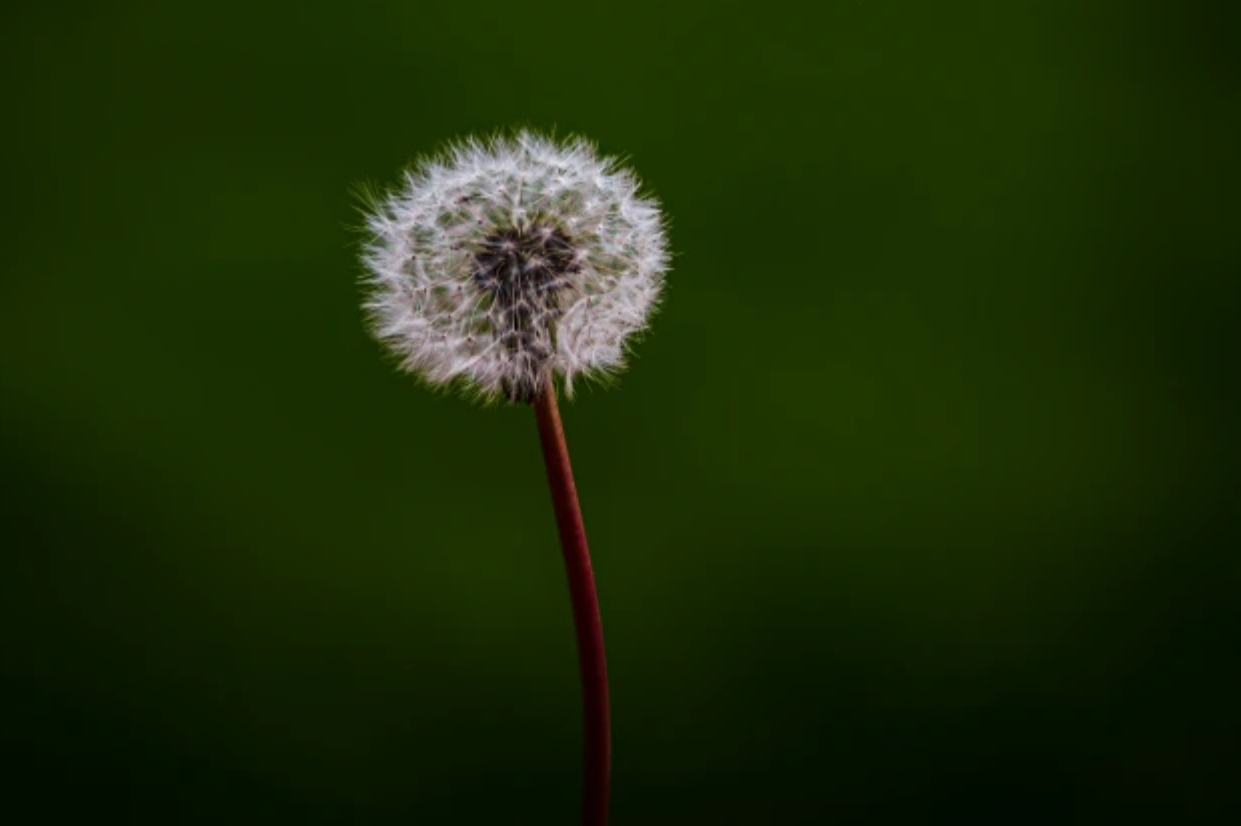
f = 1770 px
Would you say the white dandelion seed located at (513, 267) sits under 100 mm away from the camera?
no
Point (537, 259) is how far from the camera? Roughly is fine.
23 cm
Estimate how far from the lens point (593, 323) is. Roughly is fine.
23 cm
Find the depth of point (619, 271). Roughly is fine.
24 cm
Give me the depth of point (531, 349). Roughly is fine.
22 cm
